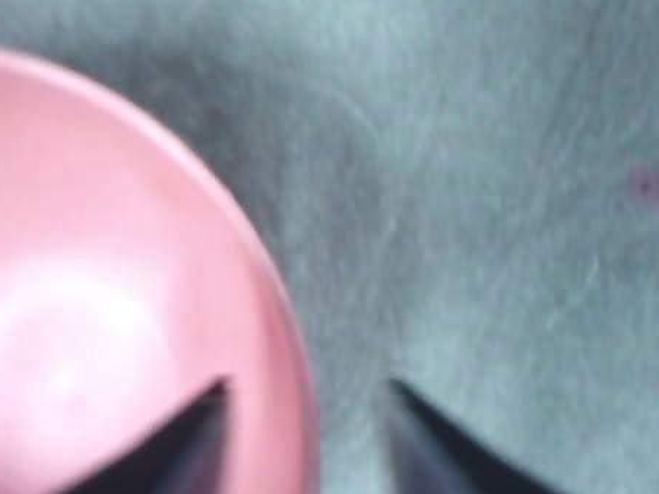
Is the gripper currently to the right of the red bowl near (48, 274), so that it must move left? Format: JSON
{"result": true}
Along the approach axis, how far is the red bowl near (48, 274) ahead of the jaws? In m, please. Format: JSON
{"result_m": 0.058}
